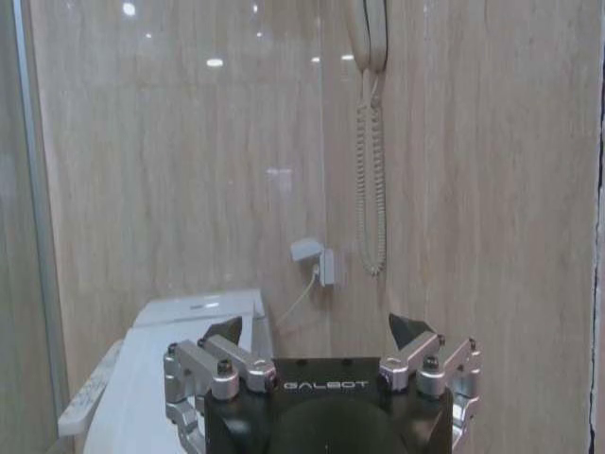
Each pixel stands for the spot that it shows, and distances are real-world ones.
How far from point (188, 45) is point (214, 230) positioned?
1.820 feet

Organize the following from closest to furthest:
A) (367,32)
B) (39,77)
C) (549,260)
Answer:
1. (549,260)
2. (367,32)
3. (39,77)

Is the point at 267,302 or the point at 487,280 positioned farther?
the point at 267,302

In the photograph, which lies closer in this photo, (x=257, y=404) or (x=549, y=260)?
(x=257, y=404)

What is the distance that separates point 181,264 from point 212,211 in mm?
208

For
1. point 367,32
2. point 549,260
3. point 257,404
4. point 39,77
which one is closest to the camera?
point 257,404

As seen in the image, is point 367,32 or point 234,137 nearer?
point 367,32

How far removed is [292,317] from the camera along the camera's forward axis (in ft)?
4.277

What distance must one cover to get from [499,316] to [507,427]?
0.101 m

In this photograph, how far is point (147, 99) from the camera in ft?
3.982

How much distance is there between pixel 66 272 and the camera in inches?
47.71

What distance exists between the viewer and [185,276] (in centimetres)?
126.3

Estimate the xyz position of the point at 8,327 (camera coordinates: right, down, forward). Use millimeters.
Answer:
(-1003, 248, 1022)

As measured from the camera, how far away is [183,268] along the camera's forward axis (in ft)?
4.142

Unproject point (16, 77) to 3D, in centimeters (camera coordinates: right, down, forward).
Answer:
(-103.3, -40.8, 108.9)

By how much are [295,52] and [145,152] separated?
688 mm

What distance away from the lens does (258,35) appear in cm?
123.6

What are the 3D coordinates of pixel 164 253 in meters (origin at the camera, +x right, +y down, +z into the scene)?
(-0.579, 0.074, 1.255)

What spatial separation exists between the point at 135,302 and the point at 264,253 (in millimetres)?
545

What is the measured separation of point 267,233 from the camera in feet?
4.245

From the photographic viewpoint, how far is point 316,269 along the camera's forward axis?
1.271 m

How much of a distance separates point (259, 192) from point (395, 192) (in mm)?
773

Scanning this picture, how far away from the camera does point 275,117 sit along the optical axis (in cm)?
129.3
